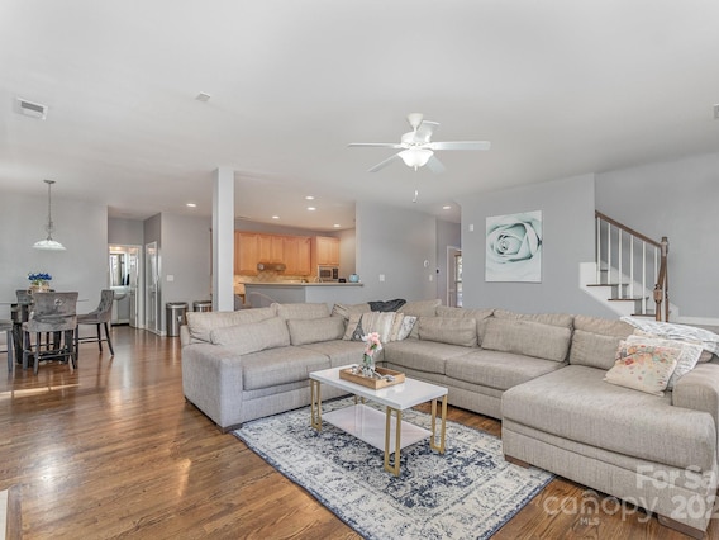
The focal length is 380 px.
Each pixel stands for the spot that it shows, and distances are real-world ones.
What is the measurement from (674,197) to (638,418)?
403 cm

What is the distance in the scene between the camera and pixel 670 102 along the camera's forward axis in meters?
2.94

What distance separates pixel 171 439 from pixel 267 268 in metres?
6.15

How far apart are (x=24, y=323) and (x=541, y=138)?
22.0 ft

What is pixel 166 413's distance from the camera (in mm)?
3433

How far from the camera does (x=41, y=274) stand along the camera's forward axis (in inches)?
243

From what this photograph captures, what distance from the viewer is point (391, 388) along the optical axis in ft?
9.02

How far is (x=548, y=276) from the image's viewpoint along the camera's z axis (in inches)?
213

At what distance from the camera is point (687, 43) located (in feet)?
7.23

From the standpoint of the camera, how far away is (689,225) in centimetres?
466

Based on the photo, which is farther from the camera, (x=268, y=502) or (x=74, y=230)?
(x=74, y=230)

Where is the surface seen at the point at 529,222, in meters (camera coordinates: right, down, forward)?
(2.52, -0.70, 5.59)

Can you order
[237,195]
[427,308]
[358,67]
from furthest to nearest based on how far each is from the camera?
1. [237,195]
2. [427,308]
3. [358,67]

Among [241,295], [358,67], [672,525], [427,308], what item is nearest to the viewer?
[672,525]

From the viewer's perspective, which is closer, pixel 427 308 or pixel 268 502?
pixel 268 502

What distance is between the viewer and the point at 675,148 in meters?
4.07

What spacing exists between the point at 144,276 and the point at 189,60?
25.5 ft

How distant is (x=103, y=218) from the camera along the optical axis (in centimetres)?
732

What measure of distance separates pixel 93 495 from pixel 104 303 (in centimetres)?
471

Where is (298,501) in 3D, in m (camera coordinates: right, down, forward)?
(-0.34, 1.29, 2.12)

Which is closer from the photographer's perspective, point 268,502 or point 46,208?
point 268,502

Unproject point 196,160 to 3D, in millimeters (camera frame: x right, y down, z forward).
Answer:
(-1878, -1266, 4397)

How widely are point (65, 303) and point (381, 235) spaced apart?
4935mm
